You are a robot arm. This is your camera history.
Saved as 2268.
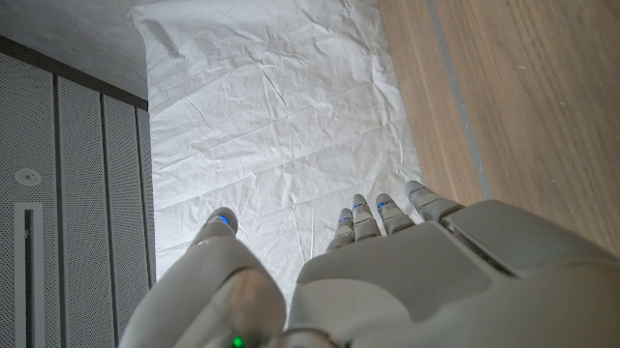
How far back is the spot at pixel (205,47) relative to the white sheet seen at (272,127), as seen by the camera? ~4.2 inches
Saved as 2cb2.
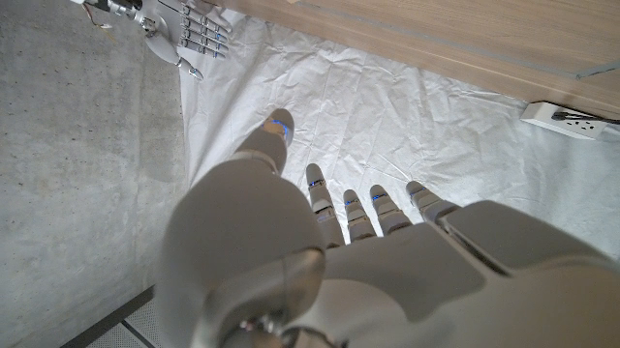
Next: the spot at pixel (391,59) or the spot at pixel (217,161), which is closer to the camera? the spot at pixel (391,59)
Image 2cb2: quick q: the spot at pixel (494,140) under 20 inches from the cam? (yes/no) no
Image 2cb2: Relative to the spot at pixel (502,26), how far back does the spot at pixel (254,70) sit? ~22.9 inches
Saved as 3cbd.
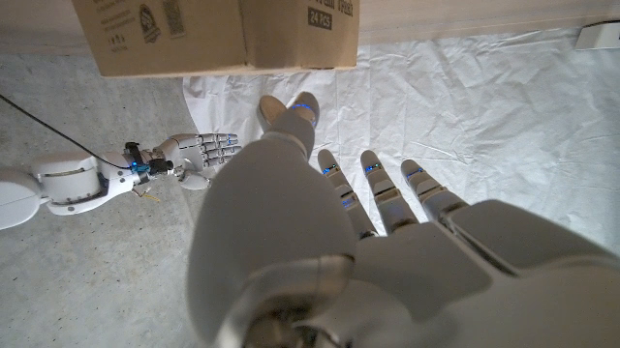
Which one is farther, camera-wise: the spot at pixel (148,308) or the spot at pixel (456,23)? the spot at pixel (148,308)
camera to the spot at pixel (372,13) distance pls ~12.2 inches
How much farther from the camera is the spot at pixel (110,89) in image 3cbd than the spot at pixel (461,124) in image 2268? 19.3 inches
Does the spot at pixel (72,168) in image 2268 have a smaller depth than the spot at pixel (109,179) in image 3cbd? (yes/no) no
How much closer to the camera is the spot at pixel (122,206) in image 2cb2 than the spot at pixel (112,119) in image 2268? 11.4 inches
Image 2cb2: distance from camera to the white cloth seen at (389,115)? ~29.6 inches
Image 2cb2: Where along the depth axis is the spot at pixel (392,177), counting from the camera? ~30.8 inches
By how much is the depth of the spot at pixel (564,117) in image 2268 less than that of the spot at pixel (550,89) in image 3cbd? 16.6 inches
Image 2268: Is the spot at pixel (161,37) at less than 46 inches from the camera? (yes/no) yes
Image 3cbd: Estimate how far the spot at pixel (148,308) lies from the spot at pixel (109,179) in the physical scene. ~35.9 inches
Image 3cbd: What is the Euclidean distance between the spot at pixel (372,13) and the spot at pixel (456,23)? ~8.2 inches
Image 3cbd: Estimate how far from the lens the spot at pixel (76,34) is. ~14.7 inches
